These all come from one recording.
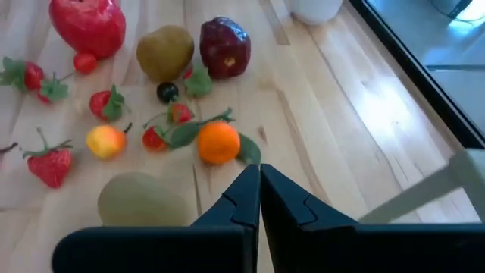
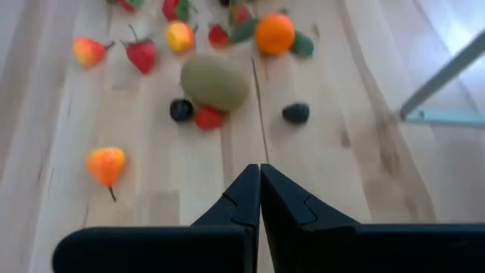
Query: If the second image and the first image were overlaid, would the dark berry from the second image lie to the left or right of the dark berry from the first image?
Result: Right.
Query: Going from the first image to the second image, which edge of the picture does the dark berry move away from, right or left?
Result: Left.
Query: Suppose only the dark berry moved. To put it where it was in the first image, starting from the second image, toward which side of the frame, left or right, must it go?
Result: Left.
